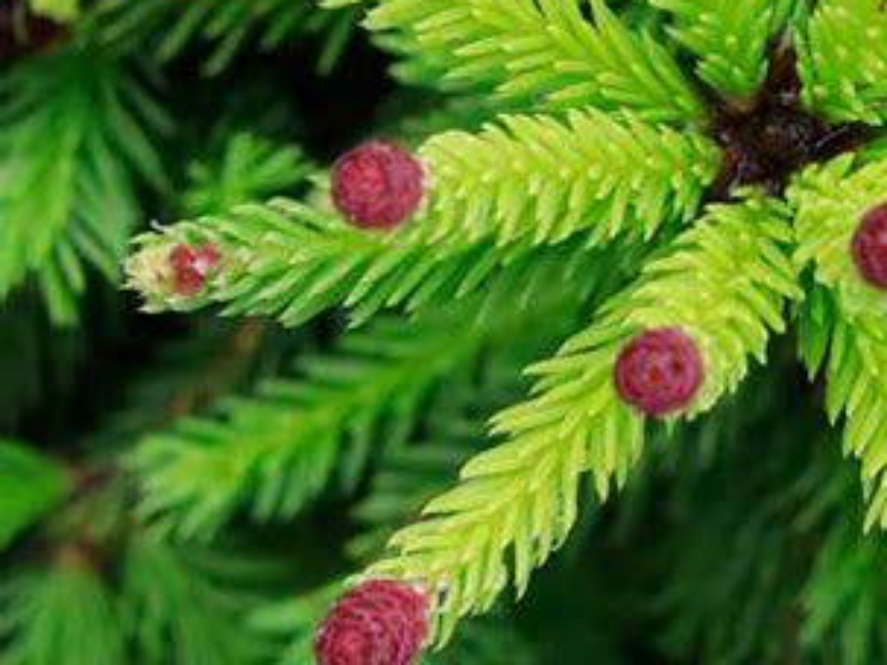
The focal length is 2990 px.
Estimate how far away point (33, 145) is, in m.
0.439
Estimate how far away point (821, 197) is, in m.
0.349
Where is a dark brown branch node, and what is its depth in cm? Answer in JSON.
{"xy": [774, 133], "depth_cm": 36.7}
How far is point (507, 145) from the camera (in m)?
0.343
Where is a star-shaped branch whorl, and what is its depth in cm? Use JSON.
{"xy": [788, 136], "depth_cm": 36.7}
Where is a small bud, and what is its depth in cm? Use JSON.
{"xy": [174, 270], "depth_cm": 34.6}
